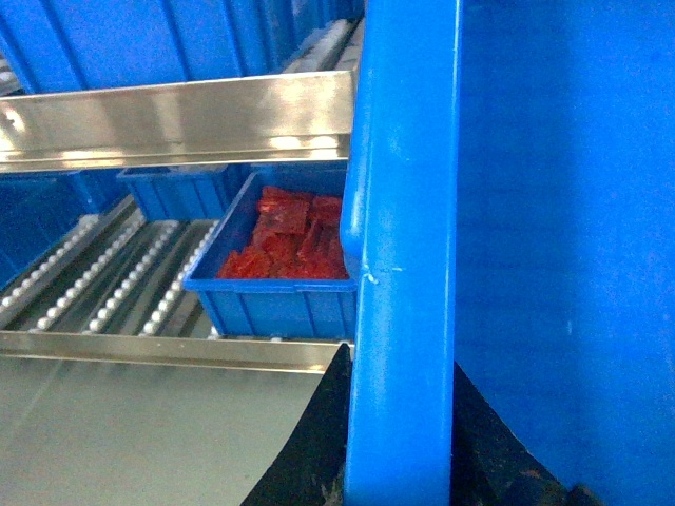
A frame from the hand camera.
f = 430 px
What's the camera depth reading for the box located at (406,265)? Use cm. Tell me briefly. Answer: Looks like 6.7 cm.
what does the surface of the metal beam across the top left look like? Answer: smooth and shiny
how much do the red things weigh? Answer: i can't tell their weight from the photo.
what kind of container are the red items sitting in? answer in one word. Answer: bin
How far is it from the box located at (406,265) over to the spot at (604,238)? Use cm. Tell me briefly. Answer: Around 19.6 cm, point to point.
